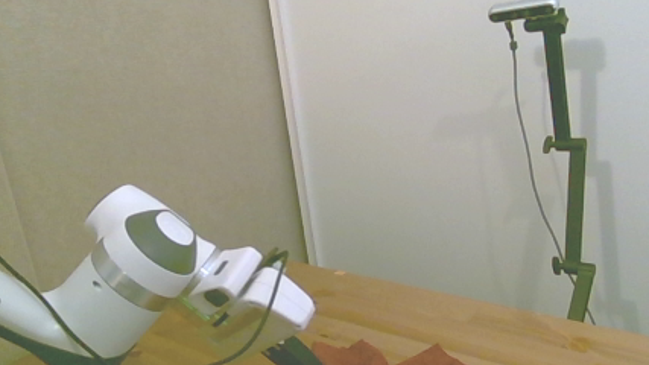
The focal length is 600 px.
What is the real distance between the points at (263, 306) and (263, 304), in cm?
0.2
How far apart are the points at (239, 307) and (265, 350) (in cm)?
10.0
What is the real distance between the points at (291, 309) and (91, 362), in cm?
20.1
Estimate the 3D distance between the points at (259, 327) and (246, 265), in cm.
8.4
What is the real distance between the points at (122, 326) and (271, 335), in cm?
17.3
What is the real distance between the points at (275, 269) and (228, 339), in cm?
14.2
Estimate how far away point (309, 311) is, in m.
0.65
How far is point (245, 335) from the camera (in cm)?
71.1
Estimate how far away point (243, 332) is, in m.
0.71
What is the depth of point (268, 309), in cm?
64.5
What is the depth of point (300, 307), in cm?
64.6
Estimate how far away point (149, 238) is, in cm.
57.1
